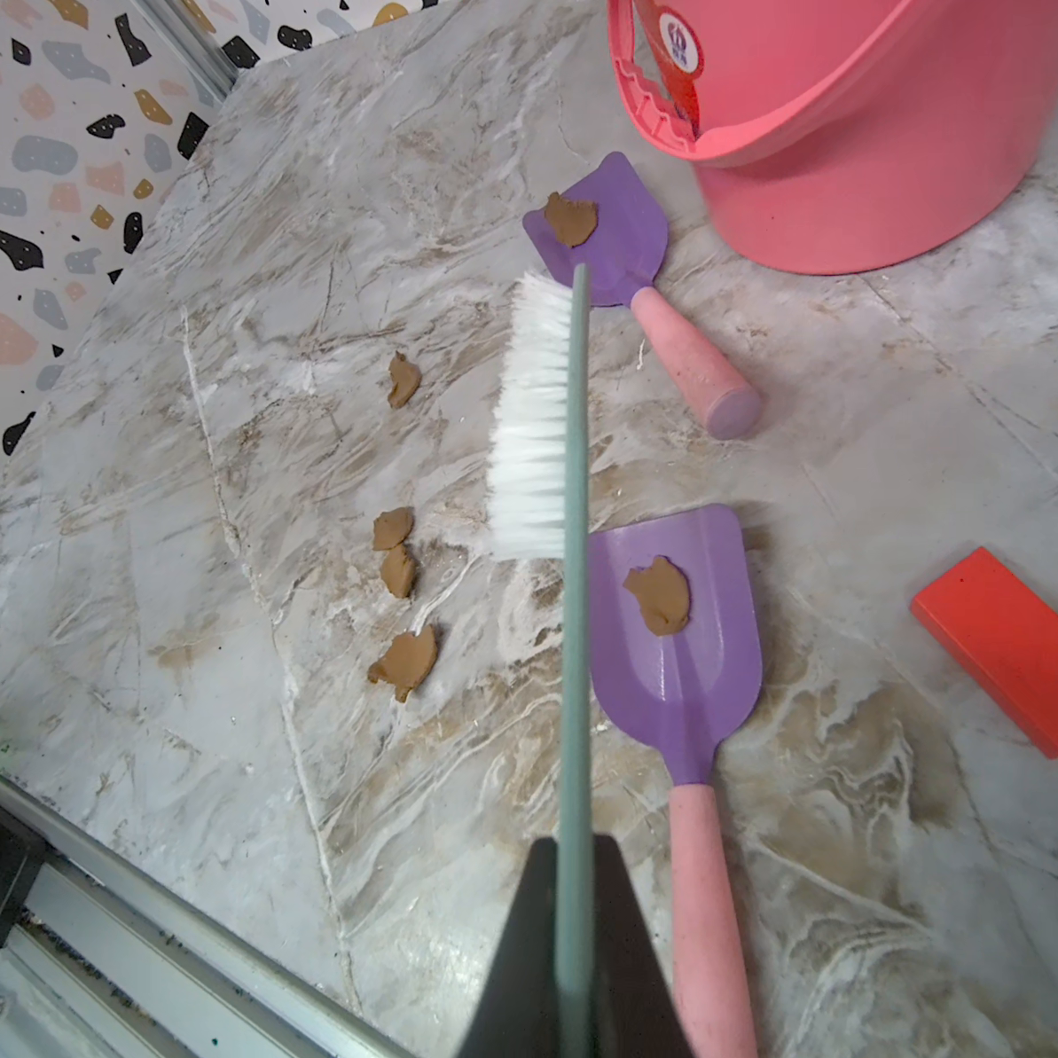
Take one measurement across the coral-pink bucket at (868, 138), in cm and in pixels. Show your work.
Real size ≈ 16.5 cm
Edges: (642, 137), (1042, 137)
Size in the image = 1042 − 642 = 400 px
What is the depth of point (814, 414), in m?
0.269
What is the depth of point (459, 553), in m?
0.315
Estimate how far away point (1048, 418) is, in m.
0.231
